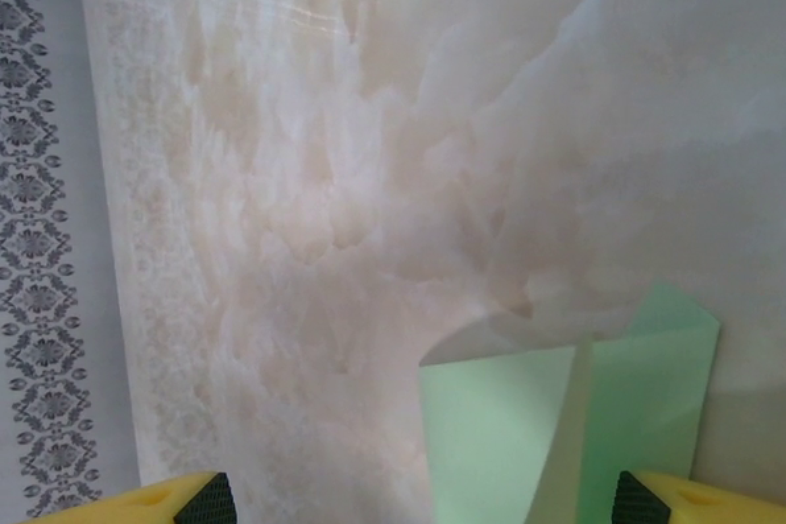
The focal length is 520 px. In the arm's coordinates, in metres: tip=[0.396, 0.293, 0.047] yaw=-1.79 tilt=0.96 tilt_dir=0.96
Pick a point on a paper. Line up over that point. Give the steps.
Paper: pixel (532, 433)
Going straight down, the gripper lands at: (544, 450)
Offset right in the picture: about -0.004 m
Offset up in the picture: about 0.003 m
Picture right, in the arm's axes = (cos(yaw), sin(yaw)) = (cos(-1.79), sin(-1.79)) = (-0.217, -0.976)
Picture up, in the arm's axes = (-sin(yaw), cos(yaw)) = (0.976, -0.217)
Move = offset right * picture right + offset up * picture up = -0.004 * (-0.217, -0.976) + 0.003 * (0.976, -0.217) = (0.004, 0.003) m
Goal = tip + move = (0.396, 0.293) + (0.004, 0.003) = (0.400, 0.296) m
Length of the move = sqrt(0.004^2 + 0.003^2) = 0.005 m
Lined up before the move (within 0.02 m)? 0.005 < 0.02, so yes
